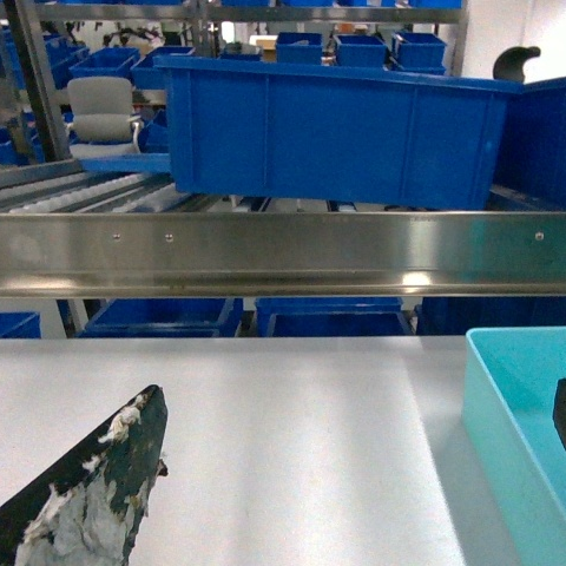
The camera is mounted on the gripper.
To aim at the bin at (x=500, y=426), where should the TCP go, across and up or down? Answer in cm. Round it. right: 13 cm / down: 21 cm
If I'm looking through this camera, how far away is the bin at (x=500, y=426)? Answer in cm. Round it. 37 cm
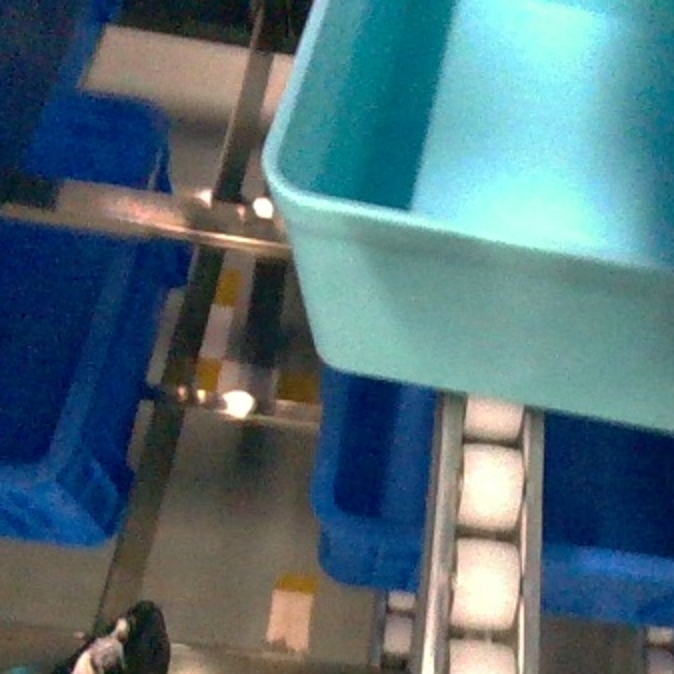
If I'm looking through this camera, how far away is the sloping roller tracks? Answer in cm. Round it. 27 cm
